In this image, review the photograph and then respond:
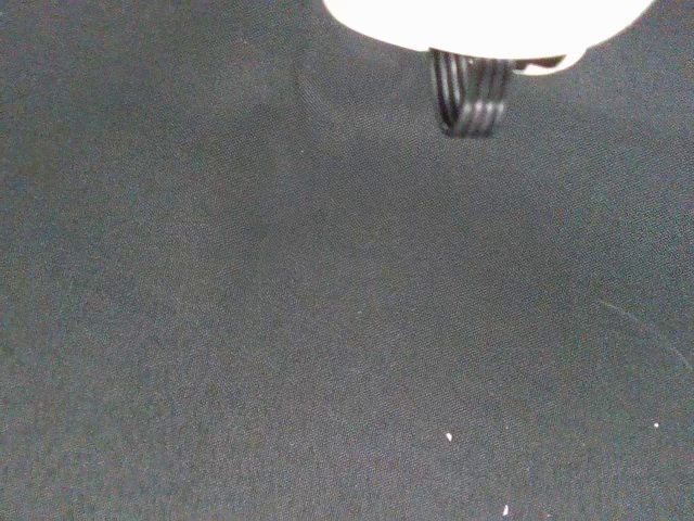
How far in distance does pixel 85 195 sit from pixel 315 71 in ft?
0.28

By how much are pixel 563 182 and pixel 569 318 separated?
0.05 metres

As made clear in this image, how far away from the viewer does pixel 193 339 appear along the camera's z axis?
0.22m

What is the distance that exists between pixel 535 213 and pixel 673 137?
0.174 feet

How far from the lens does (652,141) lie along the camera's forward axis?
8.86 inches

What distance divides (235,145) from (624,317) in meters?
0.14

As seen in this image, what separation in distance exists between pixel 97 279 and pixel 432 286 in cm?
11.2

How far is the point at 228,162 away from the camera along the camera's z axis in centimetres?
22.2

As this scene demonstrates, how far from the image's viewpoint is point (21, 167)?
0.22 m

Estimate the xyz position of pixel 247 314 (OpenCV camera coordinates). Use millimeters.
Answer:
(-34, 18, 222)

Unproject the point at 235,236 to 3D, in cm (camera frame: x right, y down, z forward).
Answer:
(-3.8, -0.9, 22.2)

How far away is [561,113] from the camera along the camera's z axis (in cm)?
22.4

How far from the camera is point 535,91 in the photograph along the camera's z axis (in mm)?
224

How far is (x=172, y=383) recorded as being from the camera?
8.72 inches

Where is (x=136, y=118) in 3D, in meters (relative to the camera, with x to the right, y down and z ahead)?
(-0.071, -0.048, 0.222)

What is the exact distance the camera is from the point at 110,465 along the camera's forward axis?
0.724 feet

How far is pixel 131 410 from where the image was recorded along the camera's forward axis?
8.71 inches

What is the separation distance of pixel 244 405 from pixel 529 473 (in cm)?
9.8
